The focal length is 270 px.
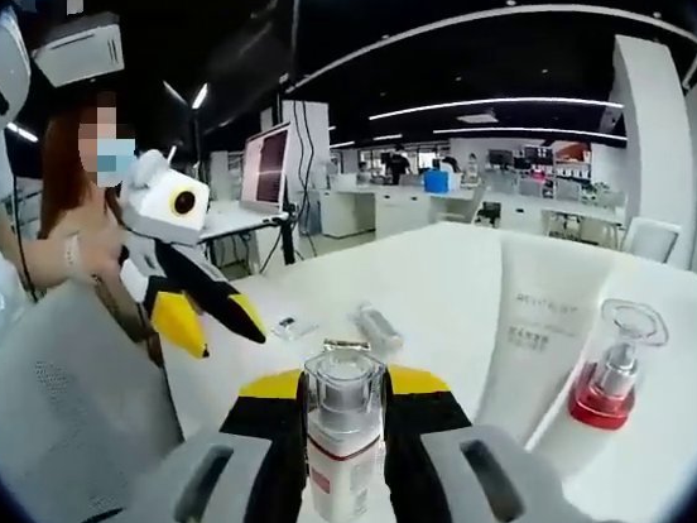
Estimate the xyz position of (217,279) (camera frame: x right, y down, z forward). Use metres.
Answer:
(-0.116, 0.017, 0.216)

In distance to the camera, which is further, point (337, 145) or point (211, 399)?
point (337, 145)

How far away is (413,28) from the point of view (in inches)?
79.05

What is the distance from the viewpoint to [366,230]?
399.5 cm

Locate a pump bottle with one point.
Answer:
[613, 372]

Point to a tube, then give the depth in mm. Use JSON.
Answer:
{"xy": [533, 334], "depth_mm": 102}

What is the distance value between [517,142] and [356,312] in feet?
18.099

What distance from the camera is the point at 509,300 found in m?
0.113

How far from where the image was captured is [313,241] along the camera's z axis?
3.767m

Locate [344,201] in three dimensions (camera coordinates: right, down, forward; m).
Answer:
(-0.064, -0.868, 3.791)

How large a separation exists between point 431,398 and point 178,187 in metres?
0.237

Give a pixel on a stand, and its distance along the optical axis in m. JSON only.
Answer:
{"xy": [288, 241], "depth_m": 0.835}

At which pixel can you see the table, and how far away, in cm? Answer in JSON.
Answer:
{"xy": [438, 289], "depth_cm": 49.3}

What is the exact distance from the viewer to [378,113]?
4755 millimetres

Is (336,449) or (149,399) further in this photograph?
(149,399)

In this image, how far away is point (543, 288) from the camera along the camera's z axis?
98 mm

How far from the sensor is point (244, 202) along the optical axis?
2.688 ft

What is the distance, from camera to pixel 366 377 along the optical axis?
0.318 ft

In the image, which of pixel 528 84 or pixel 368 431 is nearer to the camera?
pixel 368 431

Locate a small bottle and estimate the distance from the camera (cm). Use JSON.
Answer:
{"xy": [345, 447], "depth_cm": 9.7}

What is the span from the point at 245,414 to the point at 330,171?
420.1 centimetres

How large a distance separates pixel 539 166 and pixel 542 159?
0.133 metres

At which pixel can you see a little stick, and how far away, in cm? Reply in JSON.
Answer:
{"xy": [379, 325], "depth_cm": 34.2}
